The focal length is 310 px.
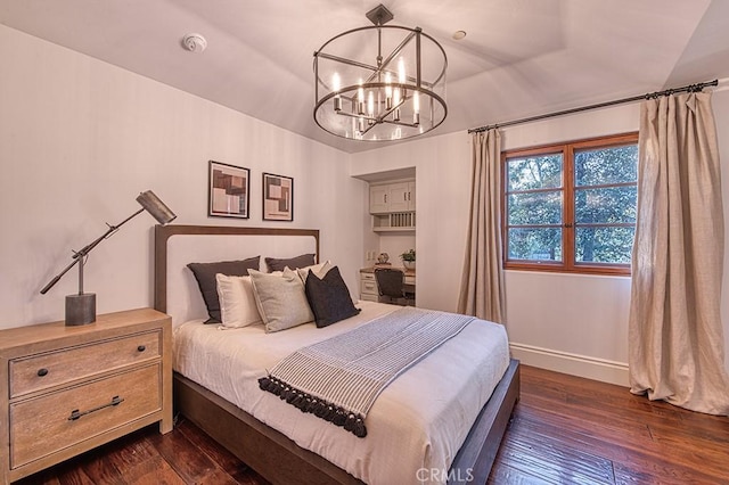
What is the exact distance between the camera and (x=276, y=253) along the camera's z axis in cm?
324

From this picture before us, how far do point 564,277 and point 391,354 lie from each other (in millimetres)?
2251

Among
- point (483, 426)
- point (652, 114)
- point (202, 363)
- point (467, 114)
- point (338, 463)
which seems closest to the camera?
point (338, 463)

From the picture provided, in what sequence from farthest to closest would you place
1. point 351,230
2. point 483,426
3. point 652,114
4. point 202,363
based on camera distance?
point 351,230, point 652,114, point 202,363, point 483,426

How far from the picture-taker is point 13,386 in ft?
4.89

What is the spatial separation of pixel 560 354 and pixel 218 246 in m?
3.38

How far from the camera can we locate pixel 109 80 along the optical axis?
7.23 feet

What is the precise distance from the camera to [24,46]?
1.88 metres

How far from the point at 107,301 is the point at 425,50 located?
2.84m

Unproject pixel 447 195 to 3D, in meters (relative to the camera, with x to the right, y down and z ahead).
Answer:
(0.97, -0.56, 3.60)

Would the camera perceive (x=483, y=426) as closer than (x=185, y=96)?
Yes

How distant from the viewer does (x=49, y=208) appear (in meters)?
1.96

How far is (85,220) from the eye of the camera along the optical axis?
210cm

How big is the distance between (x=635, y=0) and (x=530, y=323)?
261cm

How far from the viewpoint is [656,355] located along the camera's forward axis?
2396 mm

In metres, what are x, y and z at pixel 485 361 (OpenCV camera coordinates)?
(0.69, 0.68, 1.74)

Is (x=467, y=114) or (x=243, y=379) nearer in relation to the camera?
(x=243, y=379)

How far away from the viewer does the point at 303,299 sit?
92.1 inches

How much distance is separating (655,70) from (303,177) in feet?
10.6

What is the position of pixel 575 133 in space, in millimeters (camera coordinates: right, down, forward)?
(1995, -1027, 2889)

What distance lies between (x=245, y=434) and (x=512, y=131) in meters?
3.47

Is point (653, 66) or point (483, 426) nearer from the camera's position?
point (483, 426)

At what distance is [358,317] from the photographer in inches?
98.0
